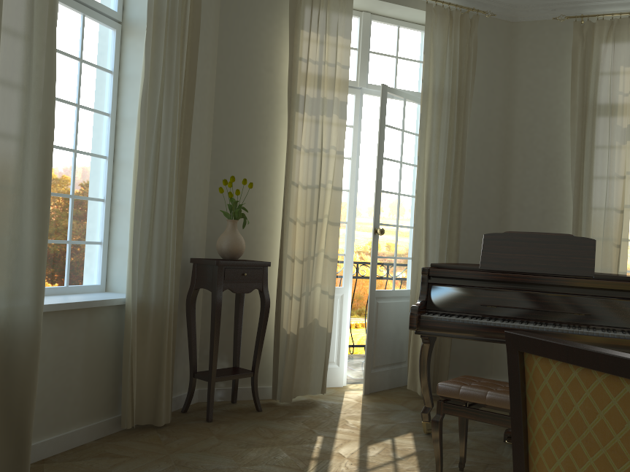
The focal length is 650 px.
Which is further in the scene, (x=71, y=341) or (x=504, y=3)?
(x=504, y=3)

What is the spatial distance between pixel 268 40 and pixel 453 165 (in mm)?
1926

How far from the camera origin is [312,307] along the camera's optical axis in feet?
17.3

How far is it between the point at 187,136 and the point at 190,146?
366 mm

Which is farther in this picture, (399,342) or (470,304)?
(399,342)

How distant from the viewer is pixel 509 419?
3.25 metres

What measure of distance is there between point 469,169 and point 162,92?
3.01m

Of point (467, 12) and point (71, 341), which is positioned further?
point (467, 12)

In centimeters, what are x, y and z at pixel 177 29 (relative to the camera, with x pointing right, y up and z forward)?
(-89, 134, 424)

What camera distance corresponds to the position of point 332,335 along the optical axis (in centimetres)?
577

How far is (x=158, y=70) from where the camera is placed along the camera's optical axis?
13.5 ft

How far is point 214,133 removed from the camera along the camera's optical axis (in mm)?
5046

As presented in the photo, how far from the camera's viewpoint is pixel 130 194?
4417 millimetres

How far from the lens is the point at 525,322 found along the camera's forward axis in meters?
4.10

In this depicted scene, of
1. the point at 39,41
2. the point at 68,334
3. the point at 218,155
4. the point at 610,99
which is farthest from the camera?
the point at 610,99

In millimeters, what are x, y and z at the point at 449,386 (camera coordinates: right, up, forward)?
(722, -808, 3453)

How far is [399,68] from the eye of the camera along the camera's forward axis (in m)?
6.02

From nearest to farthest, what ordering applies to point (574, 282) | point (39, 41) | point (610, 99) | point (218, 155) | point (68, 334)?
point (39, 41), point (68, 334), point (574, 282), point (218, 155), point (610, 99)

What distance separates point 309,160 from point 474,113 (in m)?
1.81

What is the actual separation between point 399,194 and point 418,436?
7.50 ft

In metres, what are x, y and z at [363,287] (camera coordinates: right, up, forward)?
(1.01, -1.07, 13.33)

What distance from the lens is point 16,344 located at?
122 inches

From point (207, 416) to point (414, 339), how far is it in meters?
1.94
